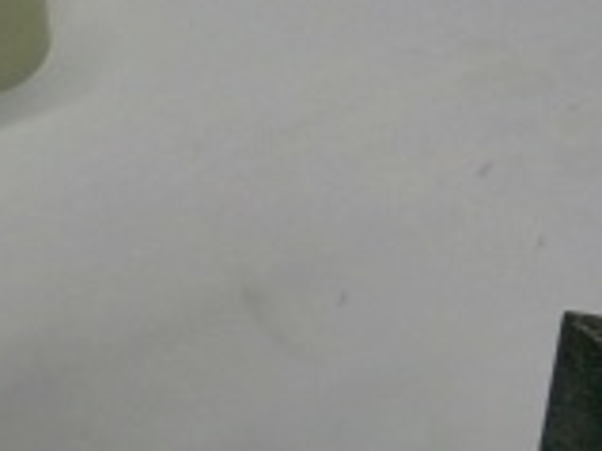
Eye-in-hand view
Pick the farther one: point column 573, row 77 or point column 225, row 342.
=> point column 573, row 77
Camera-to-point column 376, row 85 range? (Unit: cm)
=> 21.9
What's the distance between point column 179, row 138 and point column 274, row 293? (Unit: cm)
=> 4.6
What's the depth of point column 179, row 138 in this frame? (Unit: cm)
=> 19.4
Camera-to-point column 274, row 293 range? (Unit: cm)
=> 17.5
